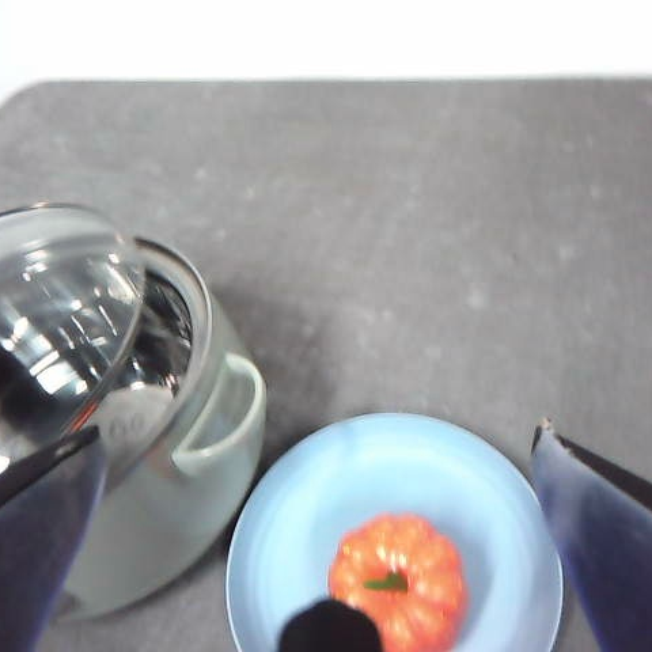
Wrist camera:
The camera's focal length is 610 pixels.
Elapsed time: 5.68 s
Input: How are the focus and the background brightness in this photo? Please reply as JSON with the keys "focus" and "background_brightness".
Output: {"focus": "somewhat soft", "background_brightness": "very bright, almost pure white"}
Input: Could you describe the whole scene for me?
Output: A pale green pot with a tilted clear lid stands on a grey surface, next to a light blue plate holding an orange-red, pumpkin-shaped item with a green stem. Gripper fingers poke in from the left and right edges, and the background at the top is bright white.
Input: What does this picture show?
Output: It shows a gripper's view of a grey surface with a pale green pot and a blue plate that has a small pumpkin-like object on it.
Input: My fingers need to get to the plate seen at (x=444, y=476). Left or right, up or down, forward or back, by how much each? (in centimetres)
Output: 8.5 centimeters to the right, 17.4 centimeters down, 23.4 centimeters forward
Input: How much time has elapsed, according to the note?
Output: The elapsed time is 5.68 s.
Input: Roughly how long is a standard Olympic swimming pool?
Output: 50 metres
